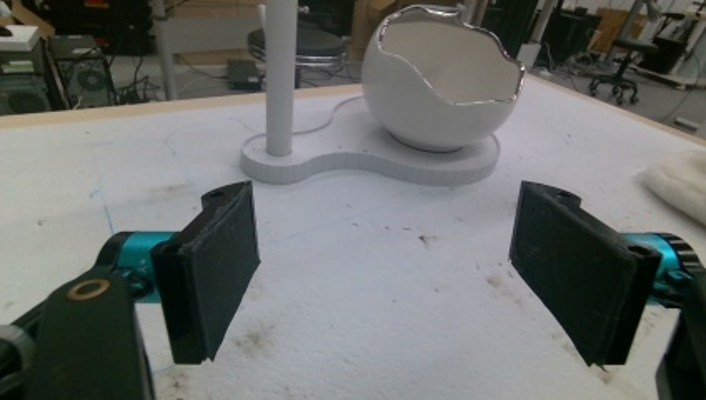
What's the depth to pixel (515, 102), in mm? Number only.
290

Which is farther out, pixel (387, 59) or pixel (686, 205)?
pixel (686, 205)

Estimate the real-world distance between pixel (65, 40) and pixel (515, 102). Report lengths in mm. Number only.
1703

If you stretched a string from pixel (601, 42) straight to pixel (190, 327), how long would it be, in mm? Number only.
4547

